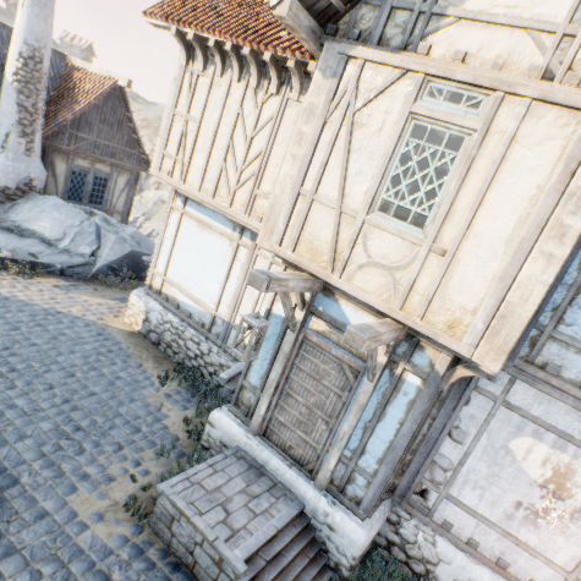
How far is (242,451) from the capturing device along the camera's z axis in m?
6.49

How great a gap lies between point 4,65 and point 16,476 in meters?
14.5

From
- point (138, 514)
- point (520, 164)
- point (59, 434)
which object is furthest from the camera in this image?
point (59, 434)

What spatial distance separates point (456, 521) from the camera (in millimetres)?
5735

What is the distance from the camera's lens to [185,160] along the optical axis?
908 cm

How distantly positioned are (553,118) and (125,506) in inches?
292

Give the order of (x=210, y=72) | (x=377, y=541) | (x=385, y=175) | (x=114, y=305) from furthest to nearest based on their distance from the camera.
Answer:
1. (x=114, y=305)
2. (x=210, y=72)
3. (x=377, y=541)
4. (x=385, y=175)

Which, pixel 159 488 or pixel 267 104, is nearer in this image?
pixel 159 488

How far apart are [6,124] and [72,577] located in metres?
13.6

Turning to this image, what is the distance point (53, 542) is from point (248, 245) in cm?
604

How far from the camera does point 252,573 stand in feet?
15.3

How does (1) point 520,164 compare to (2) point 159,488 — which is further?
(2) point 159,488

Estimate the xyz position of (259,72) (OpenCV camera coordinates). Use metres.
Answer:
(-0.52, -4.05, 7.80)

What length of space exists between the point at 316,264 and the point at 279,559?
414 cm

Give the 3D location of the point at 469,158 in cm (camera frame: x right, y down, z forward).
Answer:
(212, -154, 458)

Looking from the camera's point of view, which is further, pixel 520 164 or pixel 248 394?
pixel 248 394

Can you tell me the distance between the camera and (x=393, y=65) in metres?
5.11

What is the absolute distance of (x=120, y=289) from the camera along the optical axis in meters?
13.0

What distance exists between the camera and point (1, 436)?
6255 millimetres

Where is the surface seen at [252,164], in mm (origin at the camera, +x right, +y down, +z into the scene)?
(-698, -2441, 8028)

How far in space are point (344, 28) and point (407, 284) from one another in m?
3.77

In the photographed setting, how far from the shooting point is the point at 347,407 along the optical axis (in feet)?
18.7

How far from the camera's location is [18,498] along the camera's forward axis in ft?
17.6
